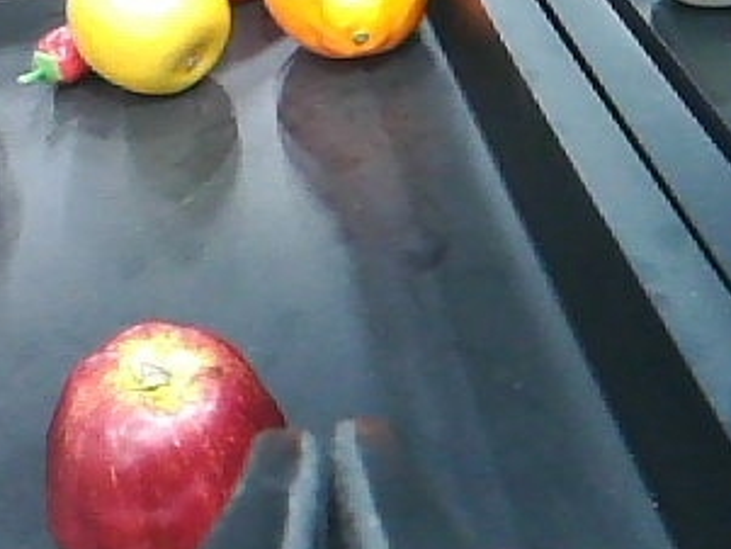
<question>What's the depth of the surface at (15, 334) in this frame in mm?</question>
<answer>498</answer>
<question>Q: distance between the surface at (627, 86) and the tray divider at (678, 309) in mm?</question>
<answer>139</answer>
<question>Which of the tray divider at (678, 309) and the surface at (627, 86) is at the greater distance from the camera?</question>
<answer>surface at (627, 86)</answer>
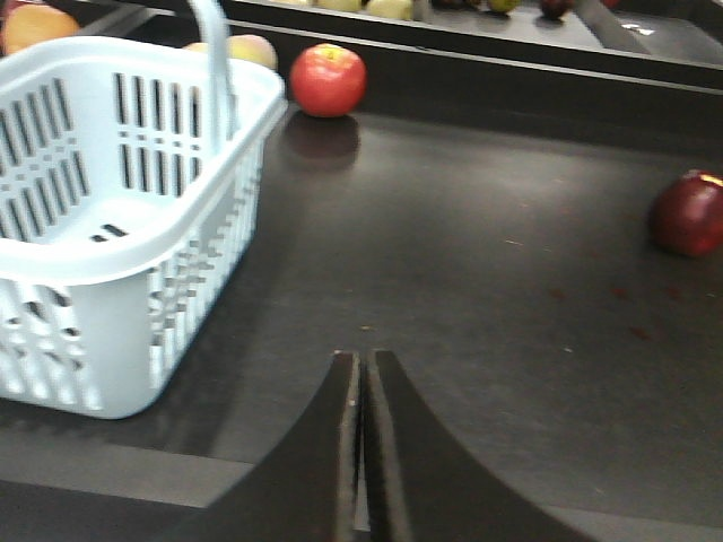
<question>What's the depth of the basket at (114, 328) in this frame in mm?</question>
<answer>302</answer>
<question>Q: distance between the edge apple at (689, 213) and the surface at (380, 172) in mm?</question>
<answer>327</answer>
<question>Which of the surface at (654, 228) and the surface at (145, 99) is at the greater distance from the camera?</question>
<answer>surface at (654, 228)</answer>
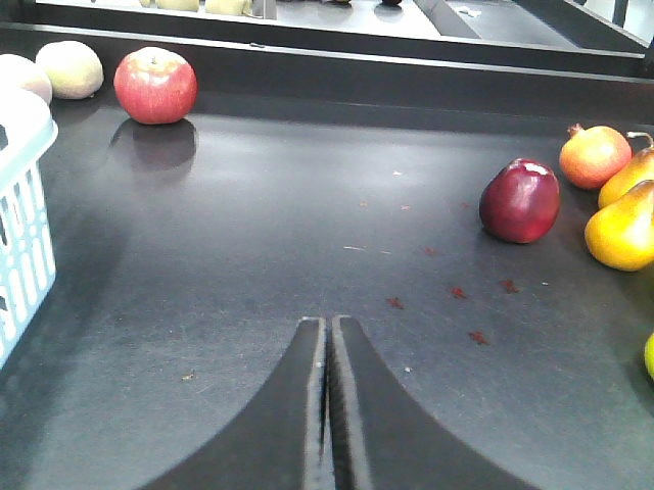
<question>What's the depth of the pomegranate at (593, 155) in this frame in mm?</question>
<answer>622</answer>
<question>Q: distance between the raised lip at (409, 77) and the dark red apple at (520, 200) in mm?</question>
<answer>361</answer>
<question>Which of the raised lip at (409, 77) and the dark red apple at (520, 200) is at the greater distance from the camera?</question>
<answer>raised lip</answer>
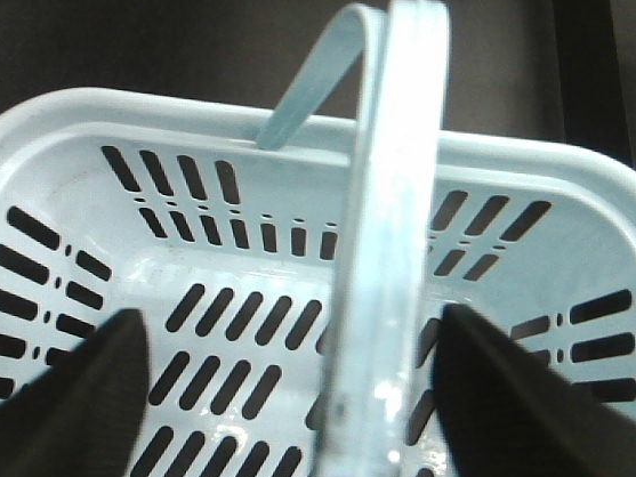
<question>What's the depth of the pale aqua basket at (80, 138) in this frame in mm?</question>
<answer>229</answer>
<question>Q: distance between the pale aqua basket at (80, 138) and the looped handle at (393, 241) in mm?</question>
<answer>175</answer>
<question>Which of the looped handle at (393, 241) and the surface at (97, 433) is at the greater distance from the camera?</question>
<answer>looped handle at (393, 241)</answer>
